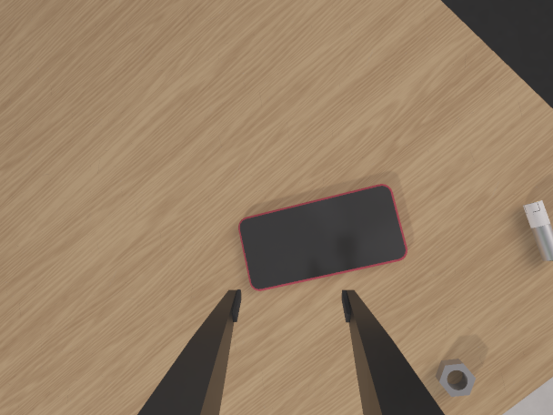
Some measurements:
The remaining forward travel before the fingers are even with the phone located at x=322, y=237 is 6.4in.
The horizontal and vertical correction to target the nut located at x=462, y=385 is 5.7in to the right and 6.5in down.
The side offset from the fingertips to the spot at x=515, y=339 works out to 7.6in to the right.
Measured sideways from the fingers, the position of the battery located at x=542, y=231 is 8.2in to the right.
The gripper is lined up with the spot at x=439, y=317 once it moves 5.2in to the right and 4.8in down.
